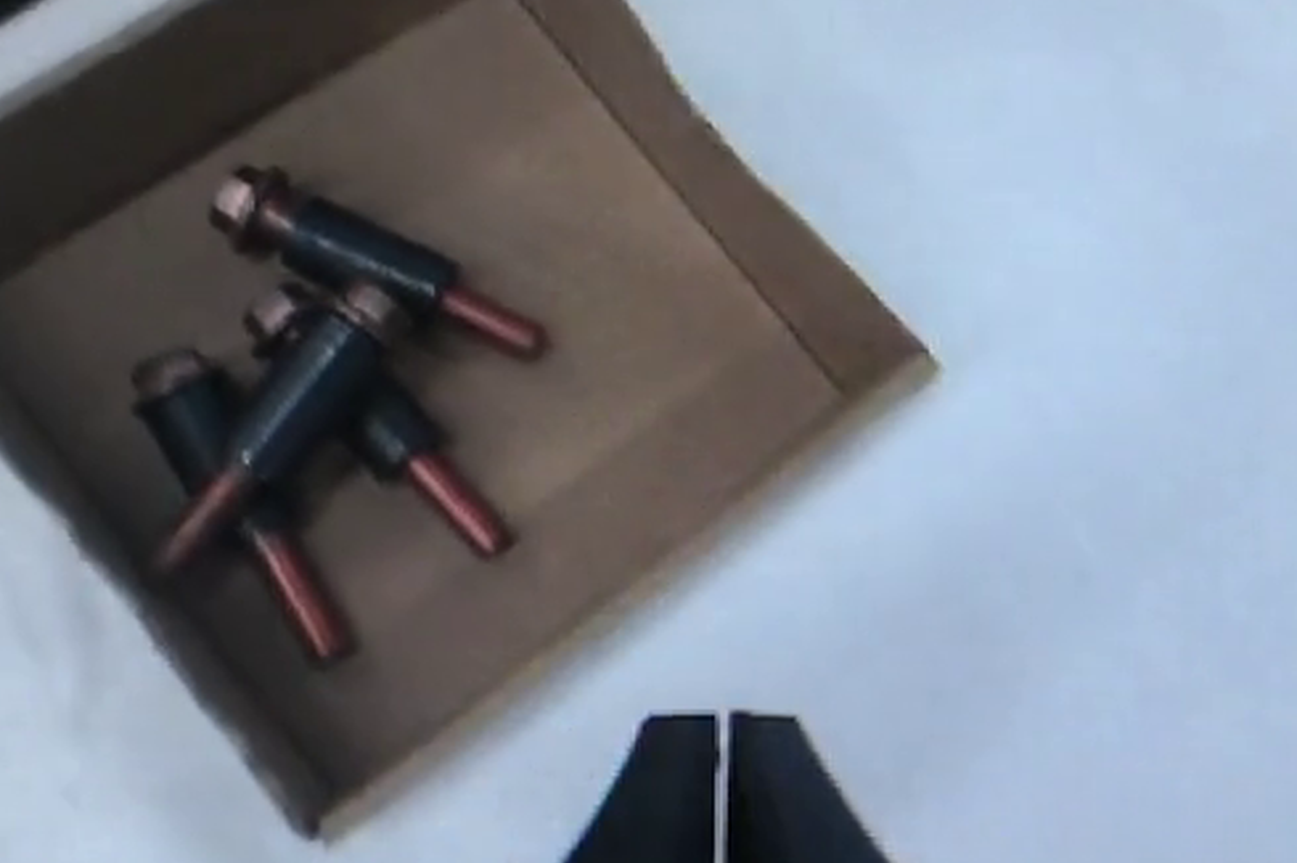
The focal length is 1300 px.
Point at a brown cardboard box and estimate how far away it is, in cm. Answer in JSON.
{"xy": [435, 62], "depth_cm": 29.3}
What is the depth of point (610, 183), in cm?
29.6
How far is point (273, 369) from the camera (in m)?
0.256
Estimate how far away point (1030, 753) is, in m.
0.295
